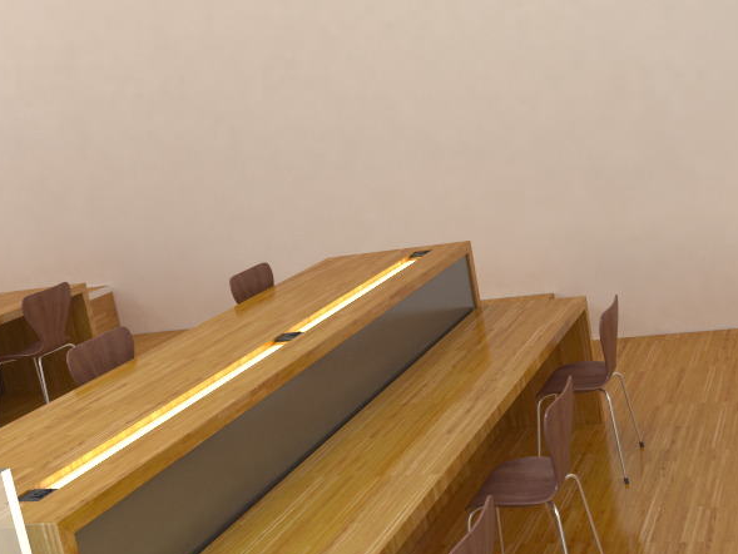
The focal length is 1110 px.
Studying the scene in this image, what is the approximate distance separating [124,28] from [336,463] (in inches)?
187

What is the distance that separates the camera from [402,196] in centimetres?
691

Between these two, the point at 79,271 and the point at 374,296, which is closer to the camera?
the point at 374,296

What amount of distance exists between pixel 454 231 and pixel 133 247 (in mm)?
2339

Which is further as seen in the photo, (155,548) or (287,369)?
(287,369)

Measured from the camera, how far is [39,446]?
309cm

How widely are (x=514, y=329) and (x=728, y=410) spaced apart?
1122 millimetres

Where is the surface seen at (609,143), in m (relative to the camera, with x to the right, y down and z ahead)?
(1.38, -0.76, 6.37)

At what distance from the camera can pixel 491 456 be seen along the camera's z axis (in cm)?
500

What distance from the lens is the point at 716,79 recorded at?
6.08 meters

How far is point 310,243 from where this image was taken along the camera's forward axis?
7225 mm

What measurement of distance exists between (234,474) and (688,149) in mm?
3952

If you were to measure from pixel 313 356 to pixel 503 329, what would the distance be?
52.6 inches

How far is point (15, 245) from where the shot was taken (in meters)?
8.11

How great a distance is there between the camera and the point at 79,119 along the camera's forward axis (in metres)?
7.66

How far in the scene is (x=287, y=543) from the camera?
9.49 feet

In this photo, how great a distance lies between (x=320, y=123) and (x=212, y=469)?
4.22m

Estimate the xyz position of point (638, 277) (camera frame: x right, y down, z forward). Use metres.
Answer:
(1.58, 0.00, 6.48)

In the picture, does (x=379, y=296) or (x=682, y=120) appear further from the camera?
(x=682, y=120)

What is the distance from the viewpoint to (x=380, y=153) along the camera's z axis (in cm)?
690

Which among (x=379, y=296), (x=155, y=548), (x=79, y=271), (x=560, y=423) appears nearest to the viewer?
(x=155, y=548)

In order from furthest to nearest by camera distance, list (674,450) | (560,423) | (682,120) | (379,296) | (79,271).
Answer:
(79,271) → (682,120) → (674,450) → (379,296) → (560,423)

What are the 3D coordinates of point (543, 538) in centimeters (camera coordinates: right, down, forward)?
(64, 96, 405)
